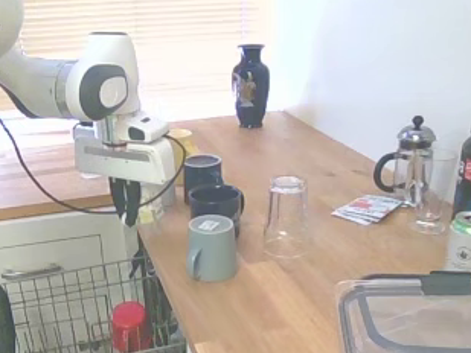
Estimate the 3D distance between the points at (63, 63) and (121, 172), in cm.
22.5
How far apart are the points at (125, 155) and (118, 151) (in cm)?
1.7
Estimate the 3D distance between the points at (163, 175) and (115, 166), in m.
0.10
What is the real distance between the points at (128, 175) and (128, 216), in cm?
8.8
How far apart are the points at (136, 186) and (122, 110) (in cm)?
15.2
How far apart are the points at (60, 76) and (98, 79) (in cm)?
6.1
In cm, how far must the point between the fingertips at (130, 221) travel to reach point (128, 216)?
2.1
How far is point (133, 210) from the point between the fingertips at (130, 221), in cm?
3.2
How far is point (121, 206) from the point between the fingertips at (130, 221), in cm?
3.8
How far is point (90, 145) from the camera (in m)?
1.08
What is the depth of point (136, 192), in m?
1.09
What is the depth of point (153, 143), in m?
1.00
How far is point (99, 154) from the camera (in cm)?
107.7
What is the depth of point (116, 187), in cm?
109.7
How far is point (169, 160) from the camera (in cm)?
102.6
